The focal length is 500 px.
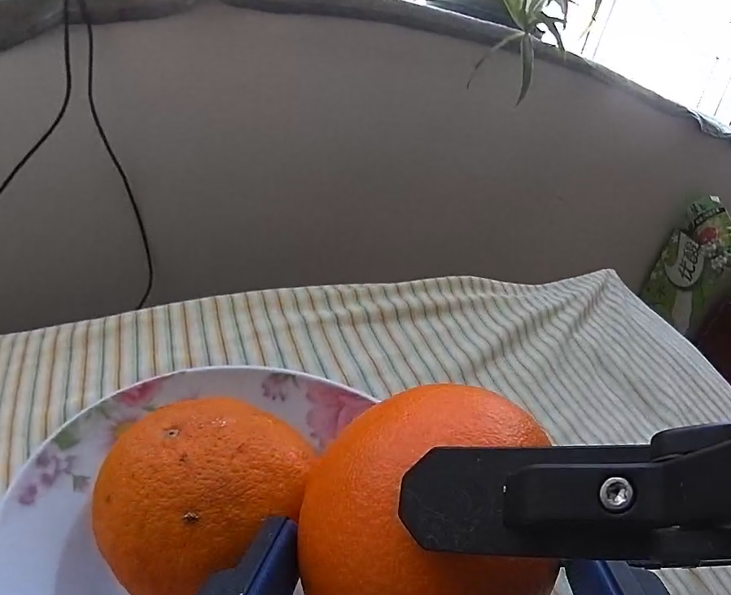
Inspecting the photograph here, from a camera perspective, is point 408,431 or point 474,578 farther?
point 408,431

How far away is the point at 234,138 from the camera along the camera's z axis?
0.420m

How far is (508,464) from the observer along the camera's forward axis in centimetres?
7.6

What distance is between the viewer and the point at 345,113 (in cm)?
44.3

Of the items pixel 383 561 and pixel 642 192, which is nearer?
pixel 383 561

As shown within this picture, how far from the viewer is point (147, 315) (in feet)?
0.871

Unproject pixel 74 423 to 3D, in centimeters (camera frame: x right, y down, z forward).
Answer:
(-11.0, 4.0, 16.0)

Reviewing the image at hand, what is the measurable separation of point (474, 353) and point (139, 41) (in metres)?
0.352

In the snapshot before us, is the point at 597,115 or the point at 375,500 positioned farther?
the point at 597,115

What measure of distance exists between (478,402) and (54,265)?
1.429 ft

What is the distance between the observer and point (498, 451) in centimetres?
7.8

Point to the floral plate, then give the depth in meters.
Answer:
(35,503), 0.133 meters

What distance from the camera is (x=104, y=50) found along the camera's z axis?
1.076ft

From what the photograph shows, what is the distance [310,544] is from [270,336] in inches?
7.06

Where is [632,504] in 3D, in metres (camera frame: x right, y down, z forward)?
(0.036, 0.027, 0.057)

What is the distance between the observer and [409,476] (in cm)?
8.3

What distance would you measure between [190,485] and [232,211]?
0.377m

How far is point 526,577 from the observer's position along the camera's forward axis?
0.278ft
